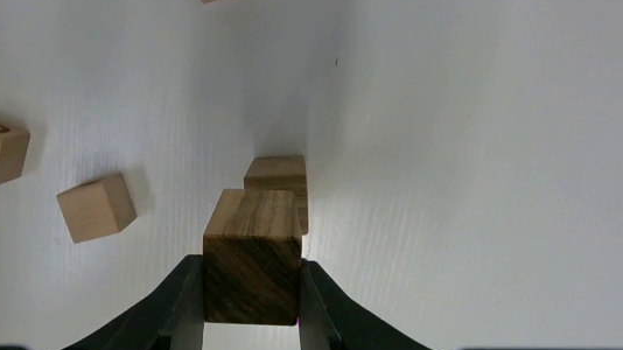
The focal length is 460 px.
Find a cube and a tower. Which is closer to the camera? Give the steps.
Cube: at (97, 208), depth ~ 25.5 cm
Tower: at (278, 172), depth ~ 22.4 cm
Compare the depths: 22.4 < 25.5
Closer: tower
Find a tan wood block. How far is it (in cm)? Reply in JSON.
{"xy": [252, 253], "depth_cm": 13.6}
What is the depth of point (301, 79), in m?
0.259
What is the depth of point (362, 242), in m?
0.281
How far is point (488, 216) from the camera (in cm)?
27.2
